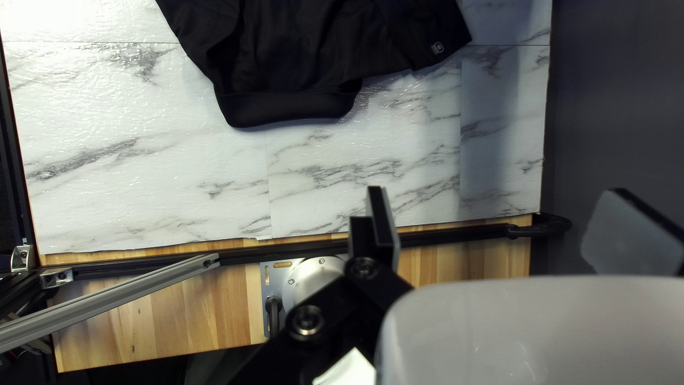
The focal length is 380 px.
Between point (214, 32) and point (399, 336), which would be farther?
point (214, 32)

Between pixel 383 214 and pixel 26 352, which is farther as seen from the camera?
pixel 26 352

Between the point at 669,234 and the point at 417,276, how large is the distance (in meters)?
0.528

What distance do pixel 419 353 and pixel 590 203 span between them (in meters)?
0.659

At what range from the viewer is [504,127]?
61.0 cm

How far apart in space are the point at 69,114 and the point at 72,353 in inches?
13.03

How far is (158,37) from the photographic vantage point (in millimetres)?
486

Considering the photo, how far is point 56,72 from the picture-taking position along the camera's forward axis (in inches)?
18.39

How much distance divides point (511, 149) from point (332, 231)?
32.5cm

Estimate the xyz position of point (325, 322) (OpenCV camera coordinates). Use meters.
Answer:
(-0.002, 0.032, 0.093)

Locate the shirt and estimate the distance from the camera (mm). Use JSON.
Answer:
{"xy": [285, 57], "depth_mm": 500}

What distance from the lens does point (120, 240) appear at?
514mm

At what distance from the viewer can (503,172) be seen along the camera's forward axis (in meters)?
0.622

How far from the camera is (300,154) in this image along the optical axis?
54.8 cm

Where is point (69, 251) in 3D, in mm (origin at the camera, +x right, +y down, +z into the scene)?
(-354, 78, 503)

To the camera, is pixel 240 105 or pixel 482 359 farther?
pixel 240 105

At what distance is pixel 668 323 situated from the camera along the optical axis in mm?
67

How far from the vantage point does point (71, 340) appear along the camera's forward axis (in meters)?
0.525
